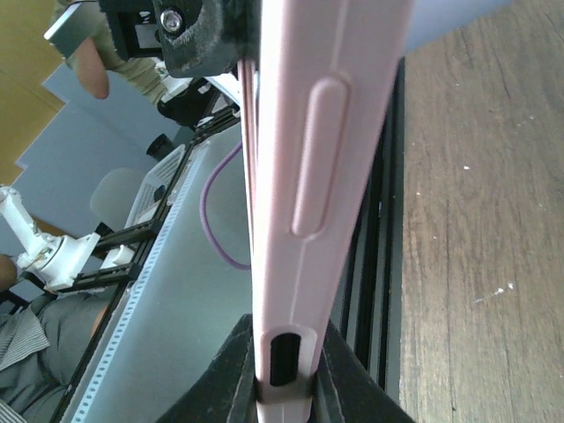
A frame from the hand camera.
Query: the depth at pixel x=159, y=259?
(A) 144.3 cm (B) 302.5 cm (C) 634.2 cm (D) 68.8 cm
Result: D
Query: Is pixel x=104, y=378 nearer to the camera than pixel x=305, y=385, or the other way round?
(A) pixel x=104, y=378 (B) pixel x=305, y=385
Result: B
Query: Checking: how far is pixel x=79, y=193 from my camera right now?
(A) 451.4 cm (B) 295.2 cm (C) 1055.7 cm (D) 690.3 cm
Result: B
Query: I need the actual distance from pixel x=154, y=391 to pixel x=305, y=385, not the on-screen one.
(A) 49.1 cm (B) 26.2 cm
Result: A
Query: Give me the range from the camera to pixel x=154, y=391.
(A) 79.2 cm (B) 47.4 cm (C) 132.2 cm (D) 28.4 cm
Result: B
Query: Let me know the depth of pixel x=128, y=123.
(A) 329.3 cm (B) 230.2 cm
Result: A
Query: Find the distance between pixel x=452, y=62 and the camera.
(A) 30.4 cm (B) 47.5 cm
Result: B
